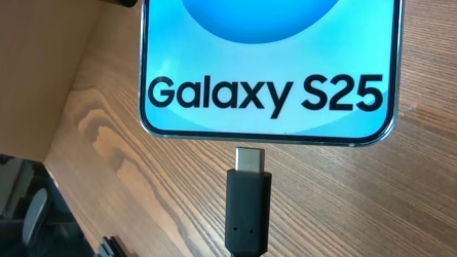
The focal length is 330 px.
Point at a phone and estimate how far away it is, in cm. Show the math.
Location: (272, 41)
Edge pixels: (140, 48), (400, 58)
Apparent span = sqrt((400 - 140)**2 + (58 - 48)**2) = 260 px
True span ~ 6.8 cm
Depth = focal length * true span / apparent span = 330 * 6.8 / 260 = 8.6 cm
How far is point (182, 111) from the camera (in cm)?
9.2
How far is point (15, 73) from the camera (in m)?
0.698
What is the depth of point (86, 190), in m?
0.644
